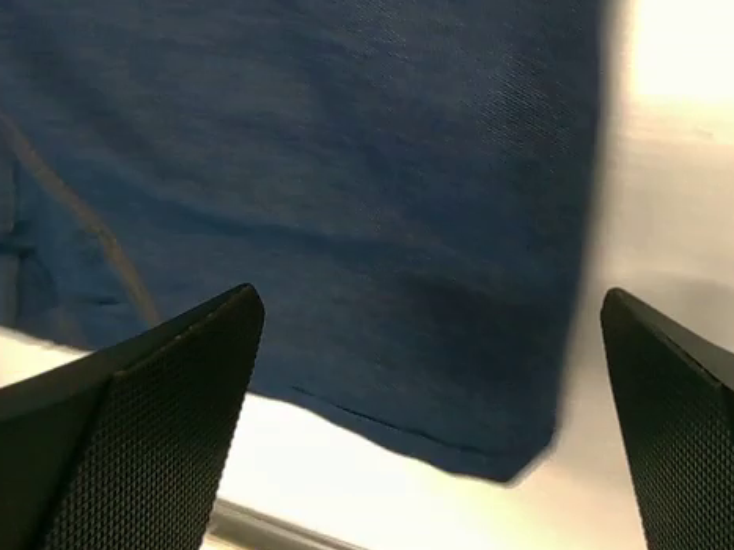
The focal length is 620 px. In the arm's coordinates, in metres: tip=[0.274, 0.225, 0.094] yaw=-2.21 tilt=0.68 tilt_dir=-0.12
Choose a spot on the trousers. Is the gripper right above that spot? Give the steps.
Trousers: pixel (299, 79)
Spot straight below the gripper: (515, 220)
Error right in the image ≈ -0.083 m
Error up in the image ≈ 0.045 m
Image right, in the arm's axes = (cos(yaw), sin(yaw)) = (cos(-2.21), sin(-2.21)) = (-0.597, -0.803)
Image up, in the arm's axes = (-sin(yaw), cos(yaw)) = (0.803, -0.597)
Move = error right · image right + error up · image up = -0.083 · (-0.597, -0.803) + 0.045 · (0.803, -0.597) = (0.086, 0.040) m
New position = tip + move = (0.274, 0.225) + (0.086, 0.040) = (0.360, 0.265) m
Distance to move = √(0.086² + 0.040²) = 0.095 m
Lined up (within 0.02 m)? 0.095 ≥ 0.02, so no
